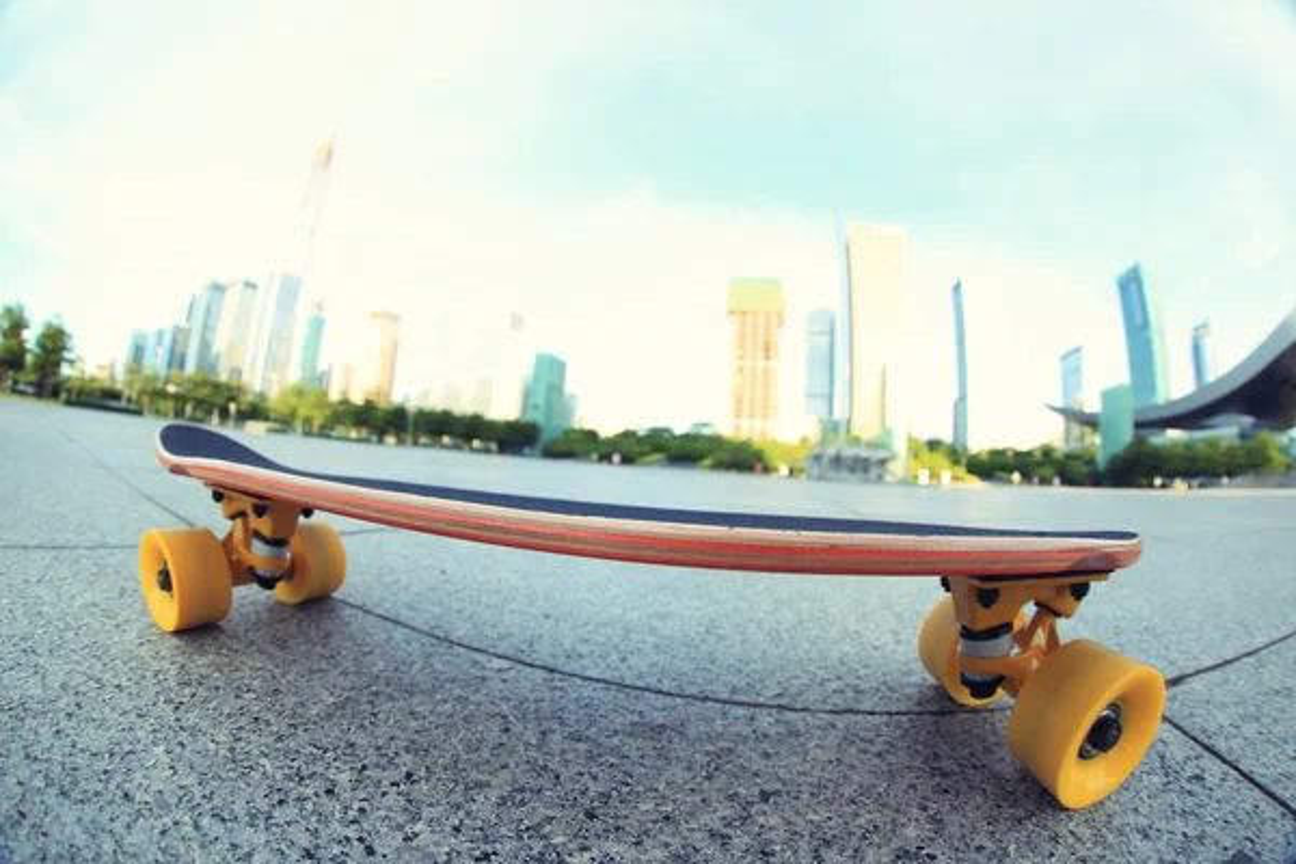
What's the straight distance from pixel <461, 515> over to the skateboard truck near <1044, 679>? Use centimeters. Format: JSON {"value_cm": 27.0}
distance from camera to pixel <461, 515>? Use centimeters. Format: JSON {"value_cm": 27.6}
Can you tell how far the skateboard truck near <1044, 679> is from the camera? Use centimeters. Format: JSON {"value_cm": 29.8}
